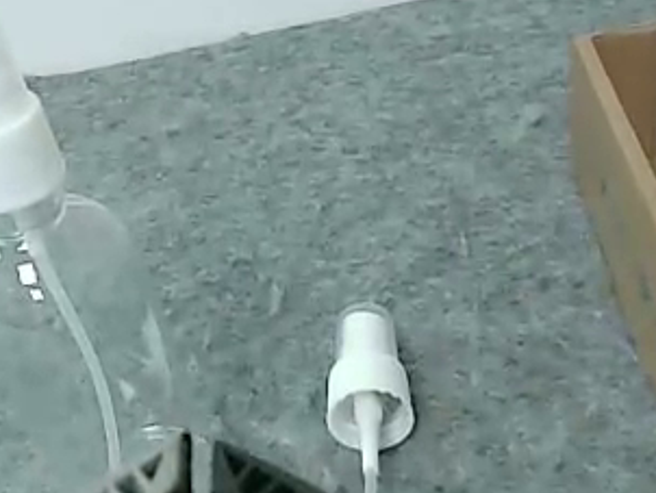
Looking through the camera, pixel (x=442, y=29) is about five hundred fifty-seven millimetres away.
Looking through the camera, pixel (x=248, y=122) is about five hundred twenty-five millimetres away.
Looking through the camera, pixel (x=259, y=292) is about four hundred twenty-six millimetres away.
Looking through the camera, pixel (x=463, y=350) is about three hundred seventy-six millimetres away.
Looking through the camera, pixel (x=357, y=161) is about four hundred eighty-five millimetres away.
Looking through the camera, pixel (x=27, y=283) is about two hundred fifty-five millimetres away.
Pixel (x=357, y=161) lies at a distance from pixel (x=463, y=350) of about one hundred forty-one millimetres.
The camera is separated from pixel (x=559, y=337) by three hundred seventy-four millimetres.
